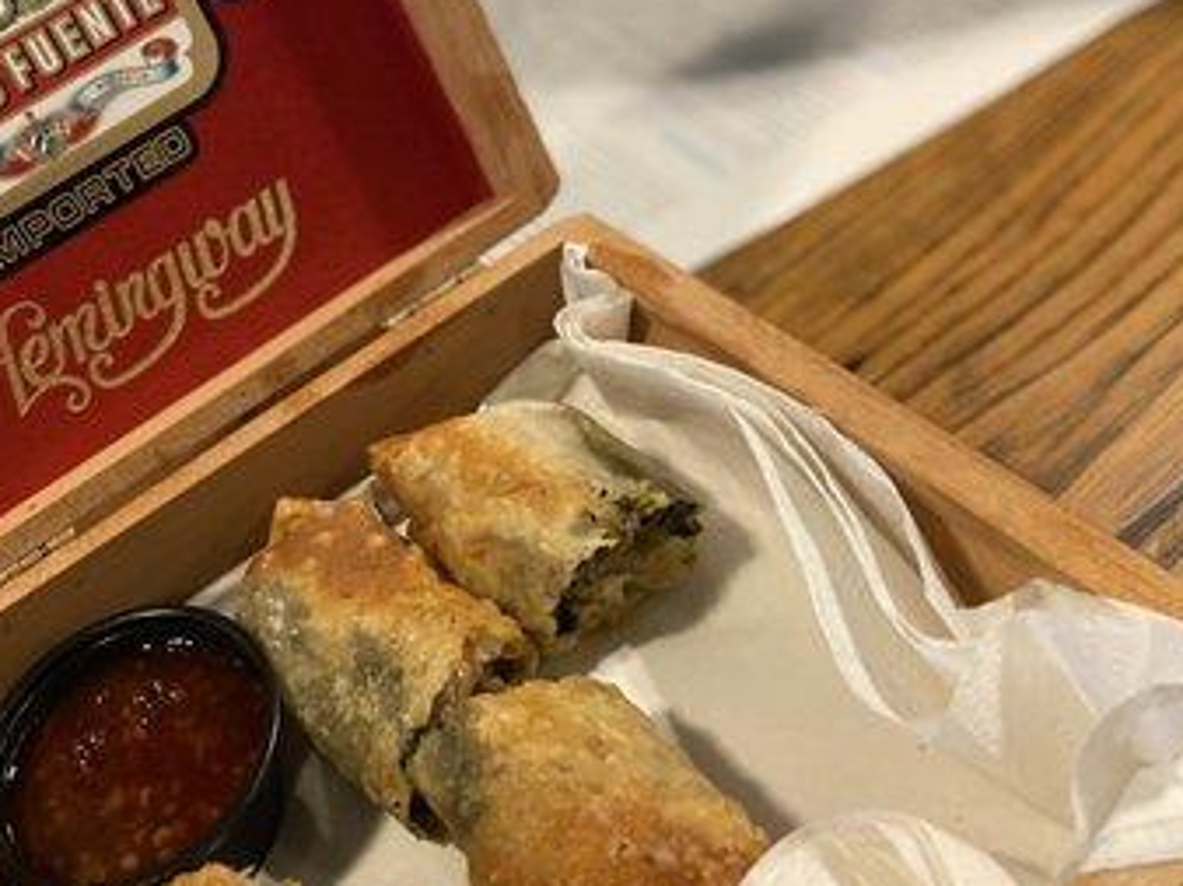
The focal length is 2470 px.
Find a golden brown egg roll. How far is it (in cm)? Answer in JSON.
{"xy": [582, 845], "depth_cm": 44.7}
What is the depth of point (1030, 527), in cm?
43.9
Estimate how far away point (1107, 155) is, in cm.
59.6
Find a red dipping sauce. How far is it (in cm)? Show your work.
Position in the image: (138, 761)
Opposite edges: (29, 863), (243, 663)
Size in pixels = √((243 − 29)² + (863 − 663)²) = 293 px
Physical size ≈ 5.9 cm
Depth = focal length × physical size / size in pixels = 2470 × 5.9 / 293 = 49.7 cm
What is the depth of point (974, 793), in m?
0.453
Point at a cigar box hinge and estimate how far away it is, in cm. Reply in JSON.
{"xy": [19, 565], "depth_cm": 51.8}
